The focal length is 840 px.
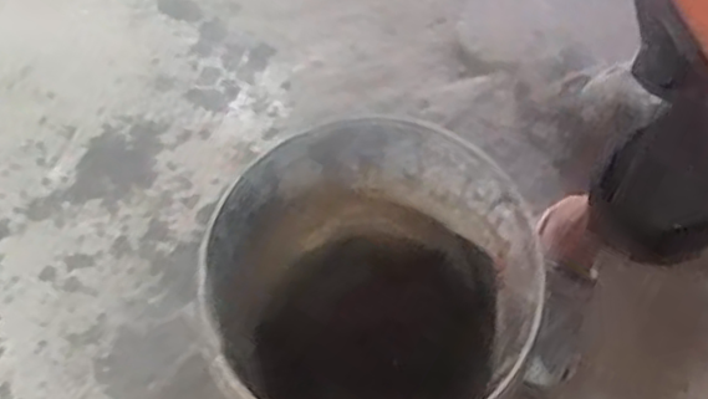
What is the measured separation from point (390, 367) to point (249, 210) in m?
0.323

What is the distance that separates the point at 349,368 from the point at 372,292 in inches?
3.81

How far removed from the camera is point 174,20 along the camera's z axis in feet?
4.340

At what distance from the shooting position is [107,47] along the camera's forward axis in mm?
1319

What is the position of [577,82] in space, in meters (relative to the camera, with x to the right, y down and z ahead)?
(0.321, -0.168, 1.201)

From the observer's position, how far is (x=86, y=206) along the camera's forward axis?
1.193m

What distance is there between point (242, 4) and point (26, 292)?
0.547 m

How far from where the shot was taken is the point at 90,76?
1.300 metres

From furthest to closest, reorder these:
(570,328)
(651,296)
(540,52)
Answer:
1. (540,52)
2. (651,296)
3. (570,328)

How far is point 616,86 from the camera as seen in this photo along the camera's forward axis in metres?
1.177

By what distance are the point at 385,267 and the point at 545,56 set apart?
0.433 metres

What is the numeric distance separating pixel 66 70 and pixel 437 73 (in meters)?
0.562

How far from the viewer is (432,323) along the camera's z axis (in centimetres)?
104.2

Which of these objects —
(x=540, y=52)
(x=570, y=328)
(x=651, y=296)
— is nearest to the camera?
(x=570, y=328)

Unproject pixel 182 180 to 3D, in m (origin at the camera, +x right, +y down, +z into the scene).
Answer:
(-0.245, -0.026, 1.211)

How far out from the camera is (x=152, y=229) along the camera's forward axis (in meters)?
1.174

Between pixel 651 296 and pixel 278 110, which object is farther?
pixel 278 110

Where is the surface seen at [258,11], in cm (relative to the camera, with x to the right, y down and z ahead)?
(-15.0, -29.5, 133.3)

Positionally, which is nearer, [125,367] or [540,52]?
[125,367]

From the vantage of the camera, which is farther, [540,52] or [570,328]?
[540,52]

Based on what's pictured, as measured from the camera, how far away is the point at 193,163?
1.222 m

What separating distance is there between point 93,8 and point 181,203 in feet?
1.225

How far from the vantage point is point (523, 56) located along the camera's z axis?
1242 millimetres
